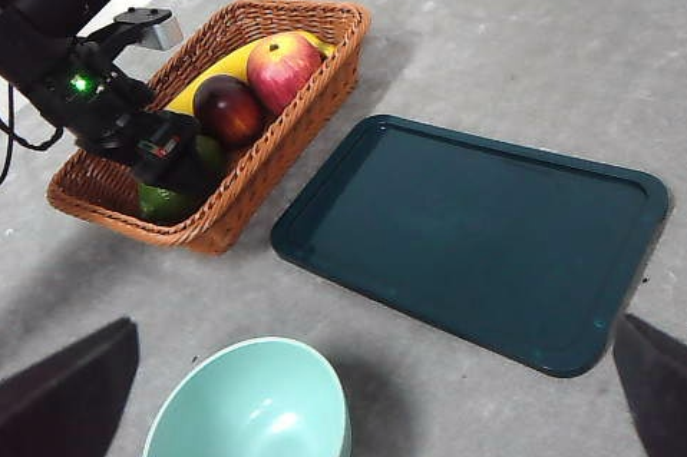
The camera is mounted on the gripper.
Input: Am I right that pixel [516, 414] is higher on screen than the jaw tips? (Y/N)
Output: N
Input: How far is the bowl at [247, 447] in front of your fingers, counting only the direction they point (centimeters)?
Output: 21.3 centimeters
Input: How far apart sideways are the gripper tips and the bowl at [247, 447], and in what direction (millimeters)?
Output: left 80 millimeters
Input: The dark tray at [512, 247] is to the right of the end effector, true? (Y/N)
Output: Y
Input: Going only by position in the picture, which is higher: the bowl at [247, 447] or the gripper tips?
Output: the gripper tips
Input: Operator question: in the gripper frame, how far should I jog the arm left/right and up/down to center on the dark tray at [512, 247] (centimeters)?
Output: right 9.5 centimeters and down 13.4 centimeters
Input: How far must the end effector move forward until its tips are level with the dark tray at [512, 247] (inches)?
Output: 11.8 inches
